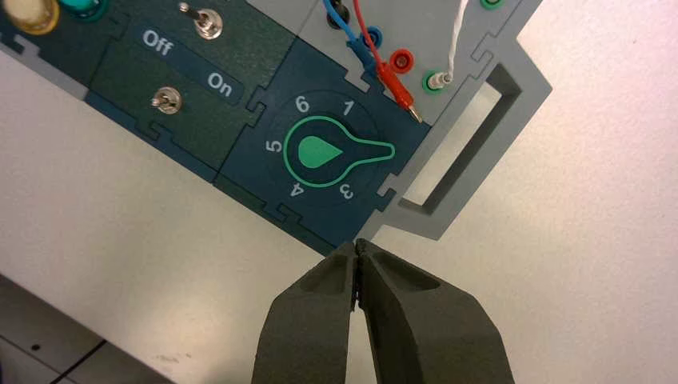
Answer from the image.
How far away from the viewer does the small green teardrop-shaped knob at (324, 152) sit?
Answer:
~19.6 cm
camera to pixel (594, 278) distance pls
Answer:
~31.0 cm
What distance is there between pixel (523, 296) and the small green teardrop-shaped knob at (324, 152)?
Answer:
~25.1 cm
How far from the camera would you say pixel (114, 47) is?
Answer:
~21.2 cm
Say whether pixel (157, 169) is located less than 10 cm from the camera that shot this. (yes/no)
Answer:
No
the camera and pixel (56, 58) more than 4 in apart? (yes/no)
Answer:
Yes
